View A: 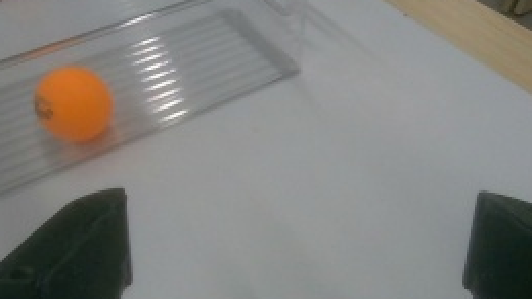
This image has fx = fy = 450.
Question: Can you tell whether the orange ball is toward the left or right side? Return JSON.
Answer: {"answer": "left"}

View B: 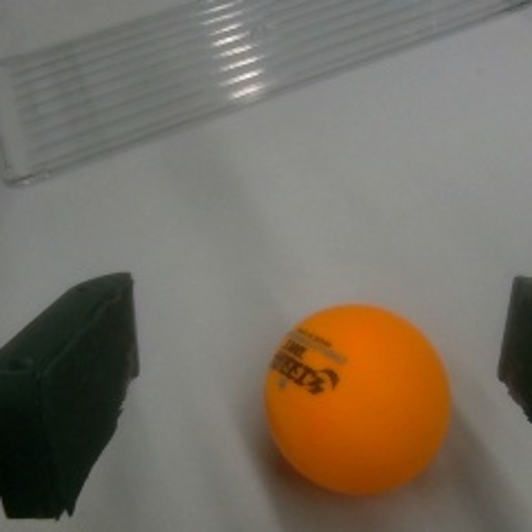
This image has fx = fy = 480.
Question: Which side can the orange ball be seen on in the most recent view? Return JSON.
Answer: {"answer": "right"}

